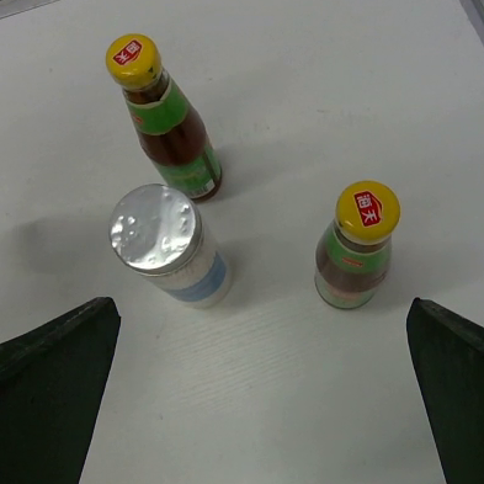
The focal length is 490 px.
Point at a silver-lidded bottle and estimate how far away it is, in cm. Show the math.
Position in the image: (160, 239)
Opposite edges: (143, 276), (201, 219)
Span in the image = sqrt((201 - 143)^2 + (276 - 219)^2) = 81 px
Actual span: about 5.1 cm
Depth = focal length * actual span / span in the image = 490 * 5.1 / 81 = 30.9 cm
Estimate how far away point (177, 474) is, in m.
0.395
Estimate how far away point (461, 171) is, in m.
0.447
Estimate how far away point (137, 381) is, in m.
0.420
